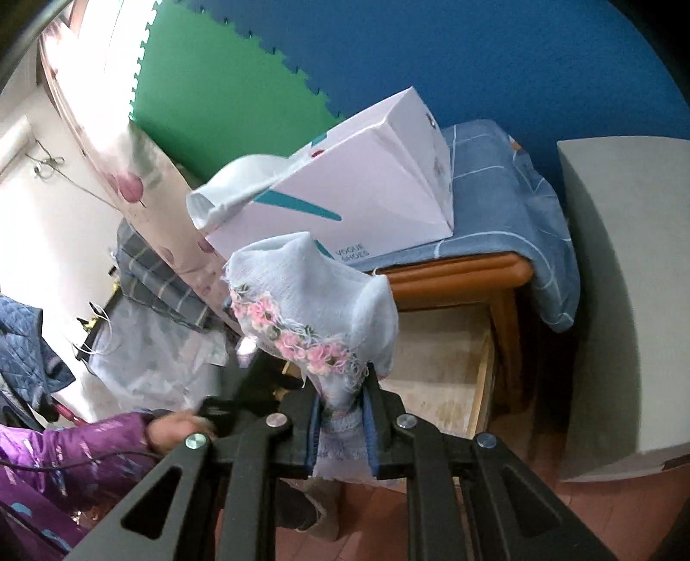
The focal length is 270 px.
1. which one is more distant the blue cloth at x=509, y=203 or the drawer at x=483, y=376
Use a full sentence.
In this photo, of the blue cloth at x=509, y=203 and the drawer at x=483, y=376, the more distant one is the drawer.
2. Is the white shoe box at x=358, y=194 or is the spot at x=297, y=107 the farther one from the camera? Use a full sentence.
Comparing how far the white shoe box at x=358, y=194 and the spot at x=297, y=107 are from the camera, the farther is the spot at x=297, y=107.
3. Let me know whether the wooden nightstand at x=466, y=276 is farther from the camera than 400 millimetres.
No.
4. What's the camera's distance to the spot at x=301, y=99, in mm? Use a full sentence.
Relative to the camera, the spot at x=301, y=99 sits at a depth of 494 millimetres.
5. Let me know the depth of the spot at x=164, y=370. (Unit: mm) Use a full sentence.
The photo places the spot at x=164, y=370 at a depth of 1078 millimetres.
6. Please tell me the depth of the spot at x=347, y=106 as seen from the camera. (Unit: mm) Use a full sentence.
The spot at x=347, y=106 has a depth from the camera of 478 millimetres.
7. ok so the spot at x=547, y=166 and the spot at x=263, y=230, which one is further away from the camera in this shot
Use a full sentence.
Checking the spot at x=547, y=166 against the spot at x=263, y=230, the farther from the camera turns out to be the spot at x=547, y=166.
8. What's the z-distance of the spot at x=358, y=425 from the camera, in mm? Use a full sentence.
From where the picture was taken, the spot at x=358, y=425 is about 101 millimetres away.
